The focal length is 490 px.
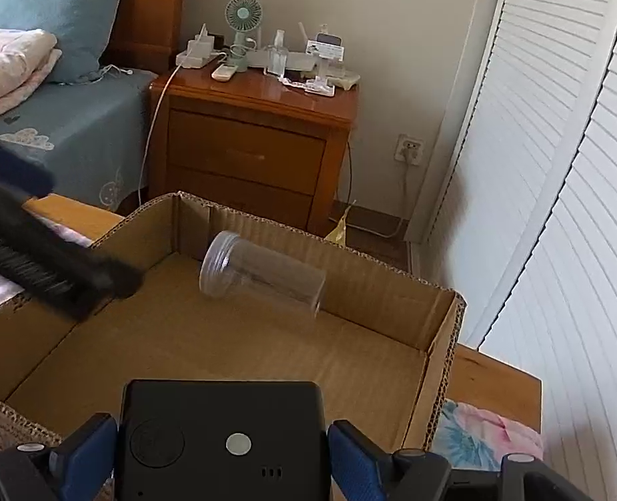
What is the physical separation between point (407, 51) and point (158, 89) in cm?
72.6

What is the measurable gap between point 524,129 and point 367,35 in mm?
636

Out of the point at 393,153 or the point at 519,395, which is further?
the point at 393,153

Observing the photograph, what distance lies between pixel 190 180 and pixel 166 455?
1.160m

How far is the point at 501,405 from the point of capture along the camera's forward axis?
37.7cm

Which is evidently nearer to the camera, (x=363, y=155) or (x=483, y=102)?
(x=483, y=102)

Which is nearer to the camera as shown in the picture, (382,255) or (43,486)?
(43,486)

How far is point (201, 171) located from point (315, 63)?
0.430 meters

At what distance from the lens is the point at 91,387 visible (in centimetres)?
29.2

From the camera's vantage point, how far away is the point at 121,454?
109mm

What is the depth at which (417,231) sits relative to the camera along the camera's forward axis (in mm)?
1624

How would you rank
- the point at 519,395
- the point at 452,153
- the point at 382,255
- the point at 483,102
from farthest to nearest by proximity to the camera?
1. the point at 382,255
2. the point at 452,153
3. the point at 483,102
4. the point at 519,395

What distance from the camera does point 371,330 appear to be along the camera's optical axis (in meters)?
0.401

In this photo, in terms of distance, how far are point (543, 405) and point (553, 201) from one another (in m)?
0.287

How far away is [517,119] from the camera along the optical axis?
94.6 cm

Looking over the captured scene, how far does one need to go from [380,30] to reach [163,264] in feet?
3.867

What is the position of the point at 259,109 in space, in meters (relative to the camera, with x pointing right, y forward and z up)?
(-0.103, 1.084, 0.317)

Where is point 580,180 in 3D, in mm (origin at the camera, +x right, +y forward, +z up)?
(366, 590, 101)

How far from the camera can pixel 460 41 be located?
4.316 ft

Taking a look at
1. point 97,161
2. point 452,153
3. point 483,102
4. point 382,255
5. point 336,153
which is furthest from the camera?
point 382,255

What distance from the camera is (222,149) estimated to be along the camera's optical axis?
1.158 metres

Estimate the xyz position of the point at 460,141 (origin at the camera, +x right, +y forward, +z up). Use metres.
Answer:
(0.450, 1.387, 0.321)

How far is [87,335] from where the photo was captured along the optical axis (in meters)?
0.327
